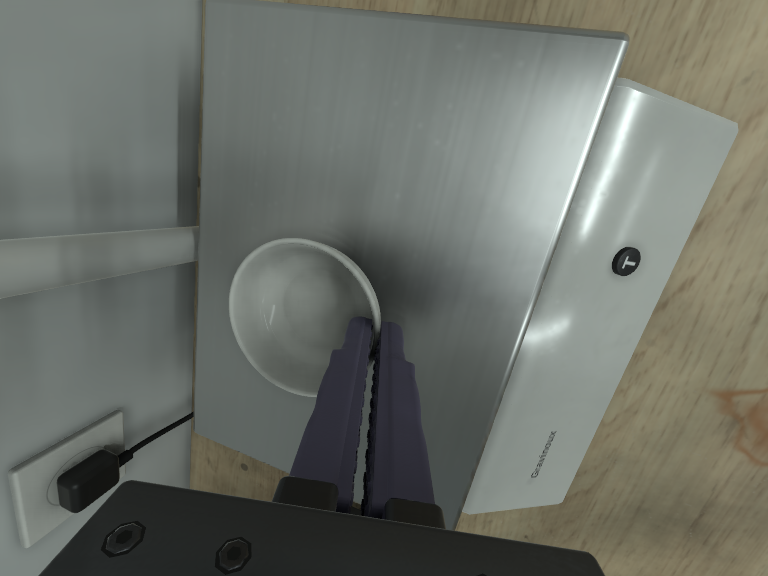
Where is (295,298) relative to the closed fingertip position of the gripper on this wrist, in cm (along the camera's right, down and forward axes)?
(-4.6, -1.8, 2.1)

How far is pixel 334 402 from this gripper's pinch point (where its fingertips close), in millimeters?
71

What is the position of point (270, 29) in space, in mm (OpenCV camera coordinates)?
(-64, -146, 184)

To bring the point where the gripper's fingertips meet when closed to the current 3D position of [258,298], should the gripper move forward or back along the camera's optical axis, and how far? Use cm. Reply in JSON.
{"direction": "forward", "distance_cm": 2.0}

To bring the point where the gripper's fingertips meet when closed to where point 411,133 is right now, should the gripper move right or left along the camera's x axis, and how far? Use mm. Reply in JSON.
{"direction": "right", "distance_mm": 20}

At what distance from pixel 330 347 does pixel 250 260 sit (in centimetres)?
6.5

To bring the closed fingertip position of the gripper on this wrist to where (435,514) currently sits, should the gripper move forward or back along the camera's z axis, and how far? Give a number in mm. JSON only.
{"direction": "back", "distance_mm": 99}

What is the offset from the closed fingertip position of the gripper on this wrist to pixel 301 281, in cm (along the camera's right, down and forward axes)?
(-4.2, -2.7, 1.8)

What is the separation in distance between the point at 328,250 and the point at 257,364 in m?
0.080

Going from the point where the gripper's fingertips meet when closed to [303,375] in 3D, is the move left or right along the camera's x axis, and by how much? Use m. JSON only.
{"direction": "left", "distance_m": 0.041}

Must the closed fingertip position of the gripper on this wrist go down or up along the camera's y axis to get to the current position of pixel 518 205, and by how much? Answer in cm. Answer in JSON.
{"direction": "up", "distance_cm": 6.7}

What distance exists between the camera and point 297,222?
0.208 meters

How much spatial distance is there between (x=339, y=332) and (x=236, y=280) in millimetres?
61

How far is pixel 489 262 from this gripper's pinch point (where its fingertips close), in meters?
0.076

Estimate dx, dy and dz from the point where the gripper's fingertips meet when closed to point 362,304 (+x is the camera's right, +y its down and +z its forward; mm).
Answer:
(-6, -15, 8)

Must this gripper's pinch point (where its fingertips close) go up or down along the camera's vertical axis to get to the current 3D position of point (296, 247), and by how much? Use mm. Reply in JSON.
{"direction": "up", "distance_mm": 44}

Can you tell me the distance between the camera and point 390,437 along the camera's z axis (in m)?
0.087

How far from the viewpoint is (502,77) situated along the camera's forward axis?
0.159 meters

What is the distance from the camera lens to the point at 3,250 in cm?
15.3

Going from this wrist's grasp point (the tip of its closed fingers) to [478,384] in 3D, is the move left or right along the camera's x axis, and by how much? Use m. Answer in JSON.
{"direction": "right", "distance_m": 0.063}
